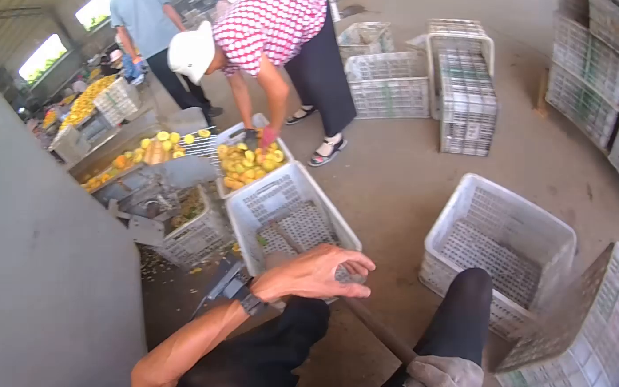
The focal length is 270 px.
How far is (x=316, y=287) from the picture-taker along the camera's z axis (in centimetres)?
35.7

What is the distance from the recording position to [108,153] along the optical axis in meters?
1.154

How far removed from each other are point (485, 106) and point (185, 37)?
4.350 ft

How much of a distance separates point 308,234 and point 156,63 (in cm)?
161.9

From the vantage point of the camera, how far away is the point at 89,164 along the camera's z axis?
1135 millimetres

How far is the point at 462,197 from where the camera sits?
94.6 cm

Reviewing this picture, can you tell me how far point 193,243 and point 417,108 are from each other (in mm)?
1374

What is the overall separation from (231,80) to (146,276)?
3.789ft

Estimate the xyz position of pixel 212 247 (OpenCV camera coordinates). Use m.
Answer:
(-0.458, 0.264, 1.237)

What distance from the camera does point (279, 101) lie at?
1157mm

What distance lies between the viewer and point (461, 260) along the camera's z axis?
937mm

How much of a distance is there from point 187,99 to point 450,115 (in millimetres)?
1930

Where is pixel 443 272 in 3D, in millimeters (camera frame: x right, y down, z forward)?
(436, 250, 771)

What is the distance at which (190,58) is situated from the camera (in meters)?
0.929

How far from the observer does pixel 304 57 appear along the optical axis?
137.7cm

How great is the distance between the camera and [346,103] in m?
1.421

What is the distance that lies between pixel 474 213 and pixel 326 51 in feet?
3.372

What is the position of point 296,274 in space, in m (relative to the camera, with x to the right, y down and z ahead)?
(-0.016, 0.108, 0.354)
